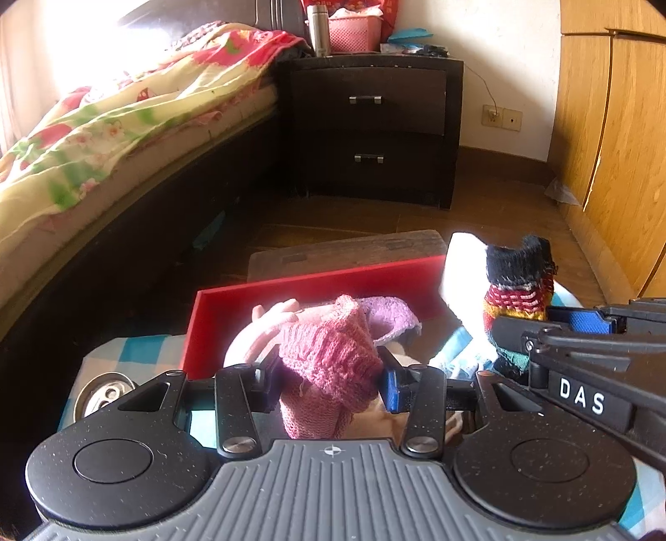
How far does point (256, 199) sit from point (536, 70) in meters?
1.19

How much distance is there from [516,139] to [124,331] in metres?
1.40

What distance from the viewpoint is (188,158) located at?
1.816ft

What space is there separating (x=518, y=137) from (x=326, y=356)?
51.60 inches

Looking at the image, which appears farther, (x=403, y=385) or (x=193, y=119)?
(x=193, y=119)

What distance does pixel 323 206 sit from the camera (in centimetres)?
99.6

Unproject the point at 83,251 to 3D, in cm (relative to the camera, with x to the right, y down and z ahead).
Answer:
(-37.7, -4.7, 35.6)

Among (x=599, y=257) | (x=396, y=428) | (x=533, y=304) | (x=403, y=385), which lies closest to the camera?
(x=403, y=385)

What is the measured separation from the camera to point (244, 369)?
10.0 centimetres

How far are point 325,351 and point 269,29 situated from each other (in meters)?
1.23

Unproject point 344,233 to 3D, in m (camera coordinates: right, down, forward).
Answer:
(0.032, -0.139, 0.877)

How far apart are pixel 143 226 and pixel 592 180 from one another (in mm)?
1138

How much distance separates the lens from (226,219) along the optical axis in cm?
98.9

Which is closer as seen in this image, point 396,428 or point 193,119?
point 396,428

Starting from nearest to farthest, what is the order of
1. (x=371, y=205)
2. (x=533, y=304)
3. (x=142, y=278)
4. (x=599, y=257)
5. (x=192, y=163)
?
(x=533, y=304) → (x=142, y=278) → (x=192, y=163) → (x=599, y=257) → (x=371, y=205)

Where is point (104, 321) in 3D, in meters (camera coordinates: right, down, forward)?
(-0.375, 0.063, 0.407)

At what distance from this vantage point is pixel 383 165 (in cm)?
89.3

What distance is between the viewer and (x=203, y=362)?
0.22 metres

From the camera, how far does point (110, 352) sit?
0.900ft

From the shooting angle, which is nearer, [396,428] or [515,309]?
[515,309]

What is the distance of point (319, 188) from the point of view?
1015 millimetres

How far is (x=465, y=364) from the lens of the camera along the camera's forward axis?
0.603 feet

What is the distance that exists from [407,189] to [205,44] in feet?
2.92
